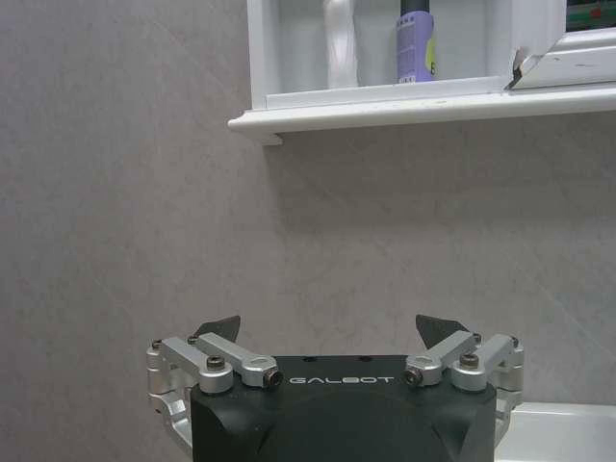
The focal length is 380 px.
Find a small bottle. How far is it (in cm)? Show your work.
Position in the image: (416, 23)
Endpoints: (398, 41), (433, 40)
Span in pixels = sqrt((433 - 398)^2 + (41 - 40)^2) = 35 px
True span ≈ 4.1 cm
Depth = focal length * true span / span in pixels = 380 * 4.1 / 35 = 44.5 cm
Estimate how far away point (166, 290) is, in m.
0.590
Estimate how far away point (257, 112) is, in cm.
42.4
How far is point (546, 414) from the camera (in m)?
0.491
